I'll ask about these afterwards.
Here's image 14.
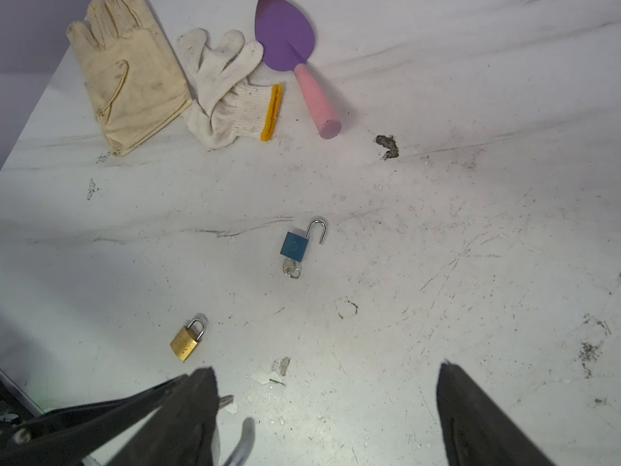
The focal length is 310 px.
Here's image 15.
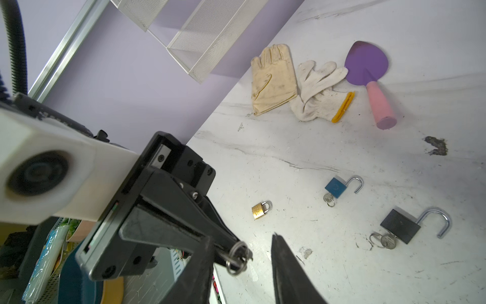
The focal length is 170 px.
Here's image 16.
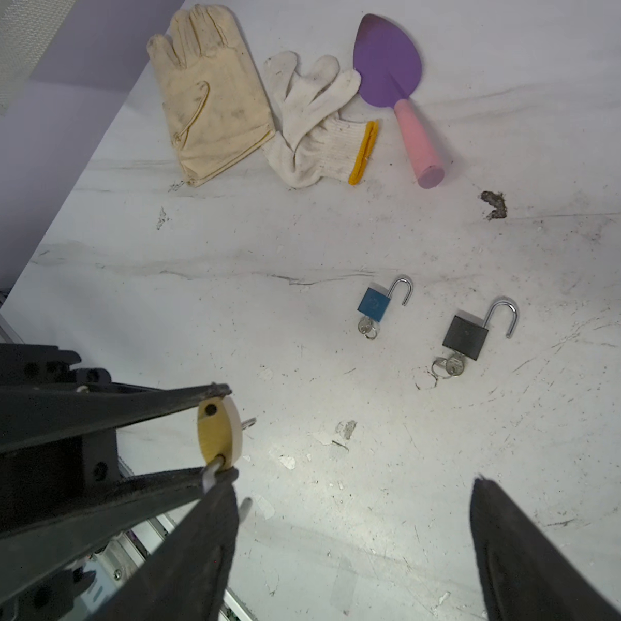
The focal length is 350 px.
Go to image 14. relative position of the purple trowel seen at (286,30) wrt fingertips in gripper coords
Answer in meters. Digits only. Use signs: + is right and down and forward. [-0.04, -0.09, +0.38]
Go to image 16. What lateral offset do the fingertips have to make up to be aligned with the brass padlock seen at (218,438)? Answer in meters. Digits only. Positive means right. -0.05
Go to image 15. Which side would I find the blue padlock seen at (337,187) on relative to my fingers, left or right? right
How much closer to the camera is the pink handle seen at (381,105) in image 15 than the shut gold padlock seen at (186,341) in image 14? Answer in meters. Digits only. 0.06
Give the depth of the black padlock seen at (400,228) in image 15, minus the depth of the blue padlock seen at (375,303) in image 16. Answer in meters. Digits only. -0.11
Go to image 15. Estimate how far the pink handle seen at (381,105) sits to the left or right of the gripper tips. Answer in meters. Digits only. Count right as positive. +0.24
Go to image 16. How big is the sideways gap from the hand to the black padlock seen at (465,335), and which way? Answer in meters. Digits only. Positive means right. +0.11
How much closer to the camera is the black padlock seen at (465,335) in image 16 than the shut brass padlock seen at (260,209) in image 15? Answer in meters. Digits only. 0.05
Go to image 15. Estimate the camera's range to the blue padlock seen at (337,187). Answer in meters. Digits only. 0.29
